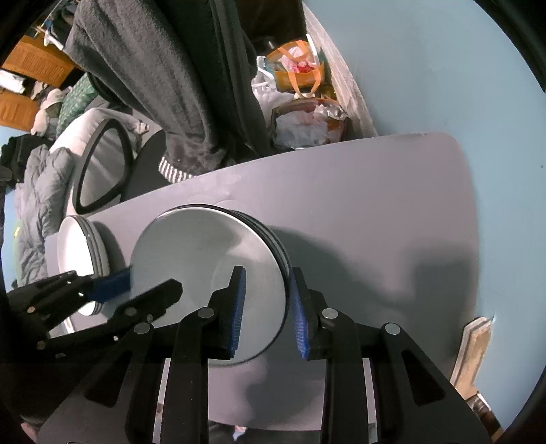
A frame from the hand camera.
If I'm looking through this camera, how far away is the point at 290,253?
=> Depth: 22.5 centimeters.
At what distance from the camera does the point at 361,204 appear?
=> About 20.6 centimeters from the camera.
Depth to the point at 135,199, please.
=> Looks like 27.5 centimeters.
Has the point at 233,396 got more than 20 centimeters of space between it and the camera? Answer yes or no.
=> yes
